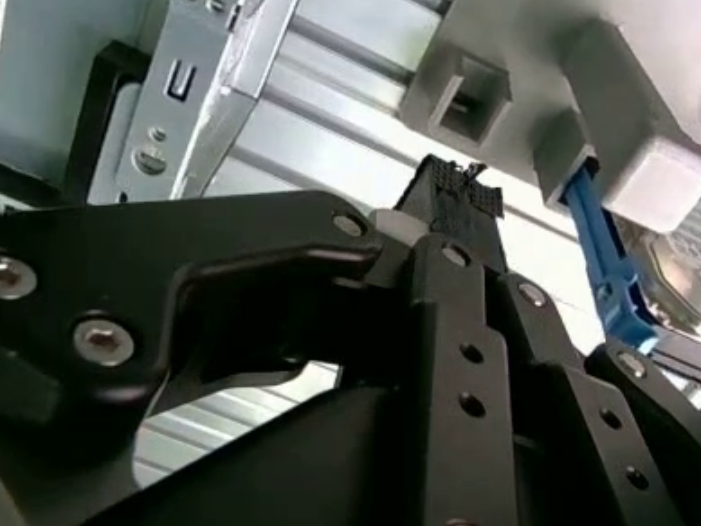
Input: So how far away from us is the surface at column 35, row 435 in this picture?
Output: 71 millimeters
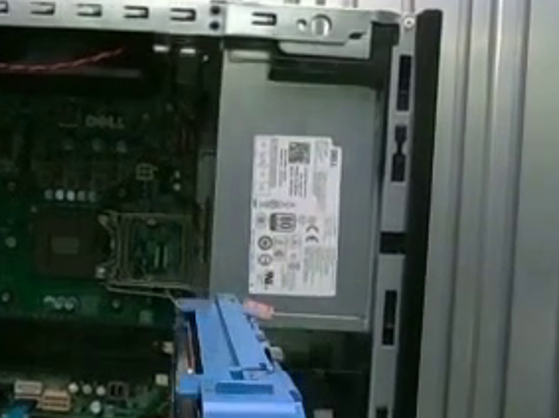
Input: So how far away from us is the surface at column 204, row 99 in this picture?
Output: 512 millimeters
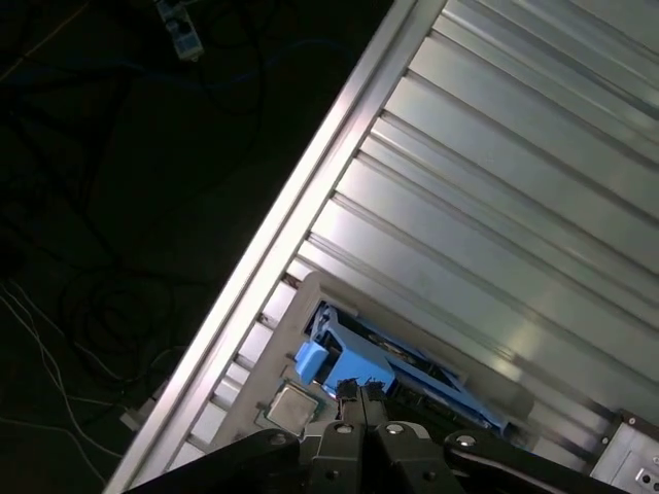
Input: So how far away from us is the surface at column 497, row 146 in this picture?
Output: 340 millimeters
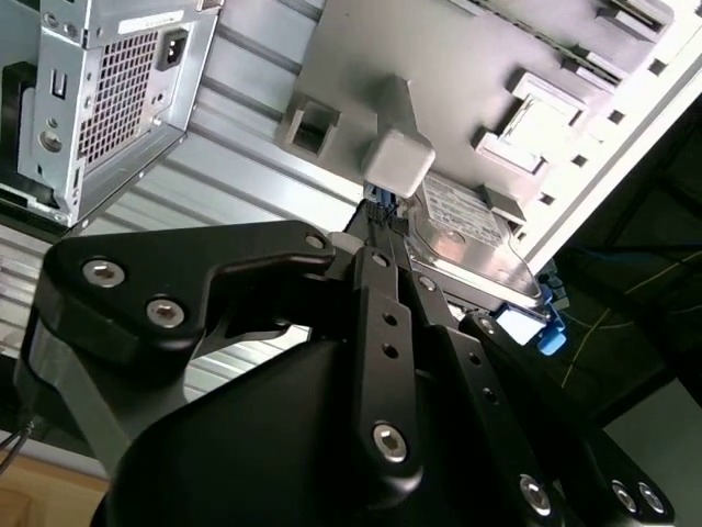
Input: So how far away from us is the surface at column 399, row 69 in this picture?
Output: 315 millimeters
